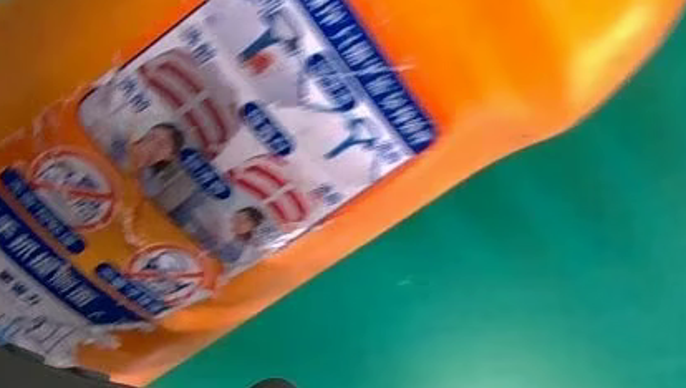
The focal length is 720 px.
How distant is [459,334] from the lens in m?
0.26

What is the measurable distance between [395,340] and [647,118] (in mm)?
114

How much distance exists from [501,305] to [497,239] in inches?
1.25

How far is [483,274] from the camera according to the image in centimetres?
23.8

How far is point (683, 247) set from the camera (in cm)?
23.8

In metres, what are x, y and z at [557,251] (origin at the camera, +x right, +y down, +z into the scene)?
(0.072, 0.019, 0.233)

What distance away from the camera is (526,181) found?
0.21 m

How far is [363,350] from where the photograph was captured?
25.7 cm

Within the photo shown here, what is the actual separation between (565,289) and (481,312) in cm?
3.1

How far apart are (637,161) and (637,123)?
0.01m

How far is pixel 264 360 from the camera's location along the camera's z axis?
0.837 ft

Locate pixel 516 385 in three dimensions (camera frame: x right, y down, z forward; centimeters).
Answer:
(7.0, 7.7, 27.6)

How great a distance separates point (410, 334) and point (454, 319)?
0.02m

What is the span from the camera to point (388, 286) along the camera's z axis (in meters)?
0.24

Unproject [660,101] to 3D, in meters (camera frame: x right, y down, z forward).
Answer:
(0.091, -0.026, 0.201)

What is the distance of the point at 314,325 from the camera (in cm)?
24.7

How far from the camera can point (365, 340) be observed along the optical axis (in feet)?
0.83

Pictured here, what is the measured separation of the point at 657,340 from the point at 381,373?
0.358ft
